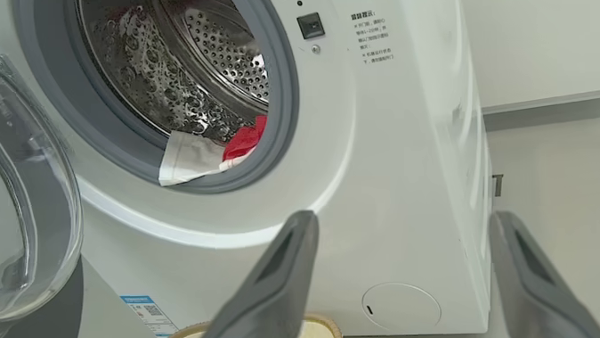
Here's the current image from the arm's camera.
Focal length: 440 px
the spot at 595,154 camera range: 83.8 cm.
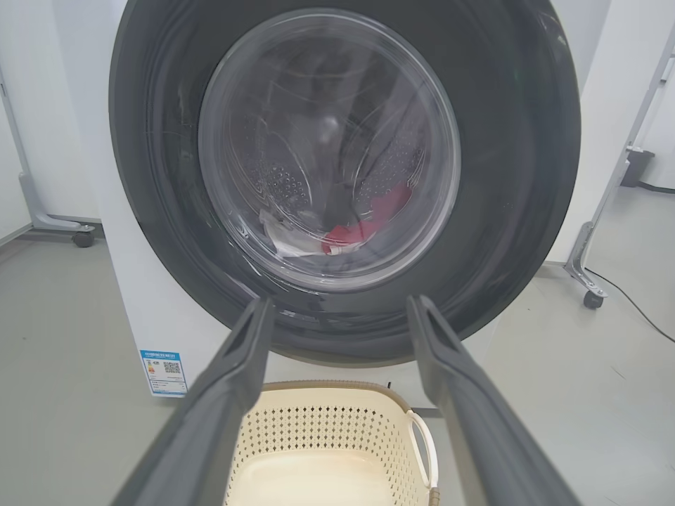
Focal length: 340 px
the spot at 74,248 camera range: 91.4 cm.
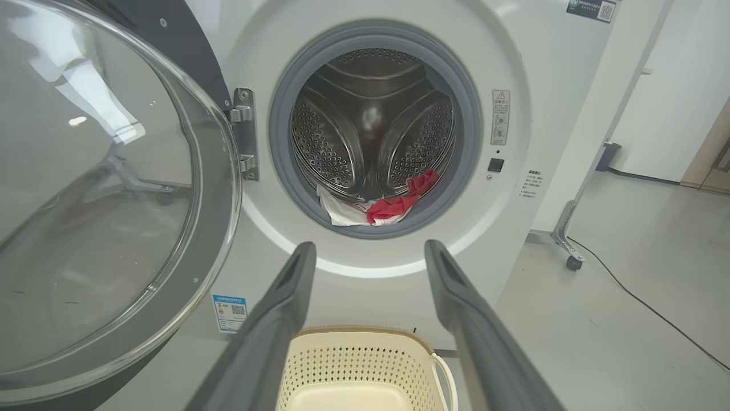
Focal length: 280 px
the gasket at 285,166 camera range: 42.7 cm.
